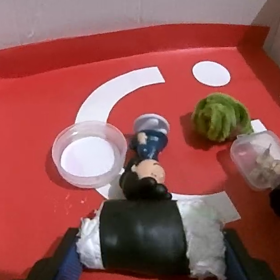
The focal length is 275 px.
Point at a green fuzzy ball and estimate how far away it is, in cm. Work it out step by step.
Position in the image: (221, 117)
Edges: (212, 93), (228, 140)
Span in the image = sqrt((228 - 212)**2 + (140 - 93)**2) = 50 px
True span ~ 3.1 cm
Depth = focal length * true span / span in the image = 275 * 3.1 / 50 = 17.1 cm
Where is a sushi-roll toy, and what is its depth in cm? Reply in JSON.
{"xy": [146, 238], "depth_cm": 10.5}
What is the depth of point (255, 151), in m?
0.15
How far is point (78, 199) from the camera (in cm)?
14.1
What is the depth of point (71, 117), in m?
0.17
